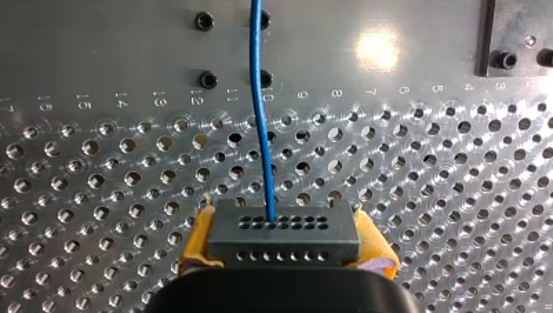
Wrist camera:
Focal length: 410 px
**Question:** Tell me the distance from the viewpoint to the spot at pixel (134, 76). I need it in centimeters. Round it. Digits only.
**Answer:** 23

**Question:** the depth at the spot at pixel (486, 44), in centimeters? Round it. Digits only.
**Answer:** 24

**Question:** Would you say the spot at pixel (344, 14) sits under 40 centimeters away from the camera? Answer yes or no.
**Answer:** yes

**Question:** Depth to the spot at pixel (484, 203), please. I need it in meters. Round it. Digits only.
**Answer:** 0.27

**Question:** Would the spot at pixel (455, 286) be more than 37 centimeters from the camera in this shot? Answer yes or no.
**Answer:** no

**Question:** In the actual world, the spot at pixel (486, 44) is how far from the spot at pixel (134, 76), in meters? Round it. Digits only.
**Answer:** 0.20

